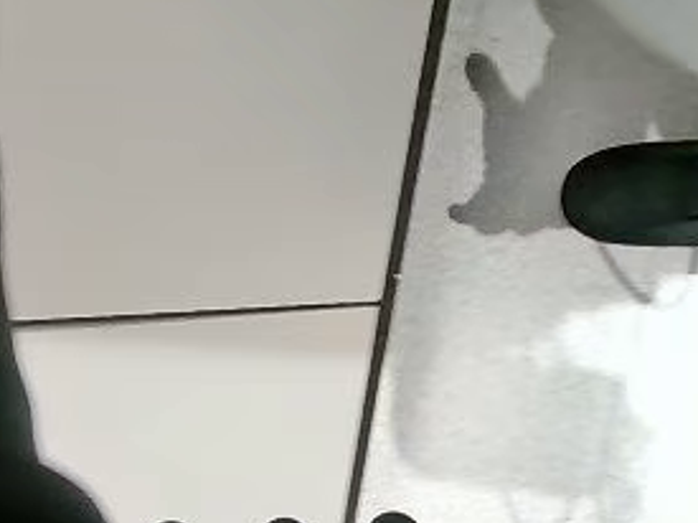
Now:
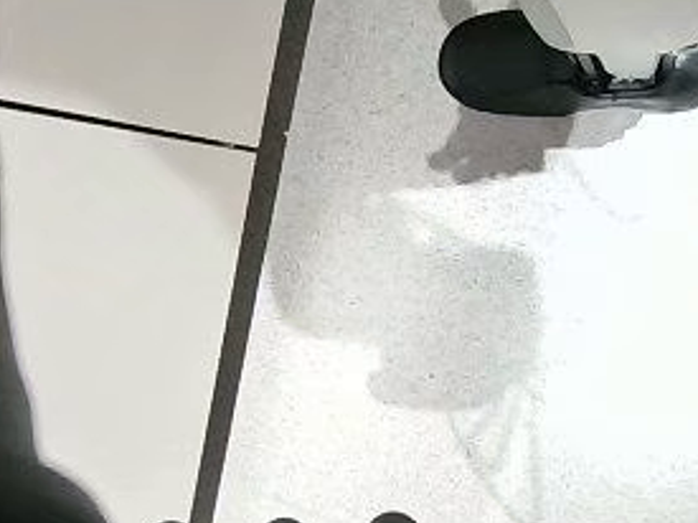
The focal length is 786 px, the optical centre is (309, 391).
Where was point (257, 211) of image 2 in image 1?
[371, 353]
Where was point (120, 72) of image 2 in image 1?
[262, 255]
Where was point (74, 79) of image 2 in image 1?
[224, 271]
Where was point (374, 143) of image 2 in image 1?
[491, 281]
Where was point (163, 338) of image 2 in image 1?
[292, 499]
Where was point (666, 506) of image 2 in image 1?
out of view
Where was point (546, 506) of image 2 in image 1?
out of view
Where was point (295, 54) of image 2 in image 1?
[407, 201]
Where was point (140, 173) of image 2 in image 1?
[277, 345]
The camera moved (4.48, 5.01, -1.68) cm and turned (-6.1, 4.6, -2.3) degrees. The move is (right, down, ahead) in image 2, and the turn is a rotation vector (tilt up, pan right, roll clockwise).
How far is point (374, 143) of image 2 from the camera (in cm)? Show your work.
In image 1: (491, 281)
Lens distortion: small
With the camera's turn undone = (491, 281) rotated by (6.1, -4.6, 2.3) degrees = (434, 203)
Shift in x = 434 - 374 = 60 px
Pixels from centre = 434 - 309 = 125 px
Depth = (focal length * move right - pixels from centre * move ahead) / shift = (786 * 4.48 - 125 * (-1.68)) / 60 = (3521.28 - (-210)) / 60 = 3731.28 / 60 = 62.2 cm
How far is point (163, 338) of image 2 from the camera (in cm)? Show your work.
In image 1: (292, 499)
Lens distortion: small
With the camera's turn undone = (292, 499) rotated by (6.1, -4.6, 2.3) degrees = (226, 413)
Shift in y = 413 - 338 = 75 px
Pixels from centre = 413 - 391 = 22 px
Depth = (focal length * move down - pixels from centre * move ahead) / shift = (786 * 5.01 - 22 * (-1.68)) / 75 = (3937.86 - (-36.96)) / 75 = 3974.82 / 75 = 53.0 cm
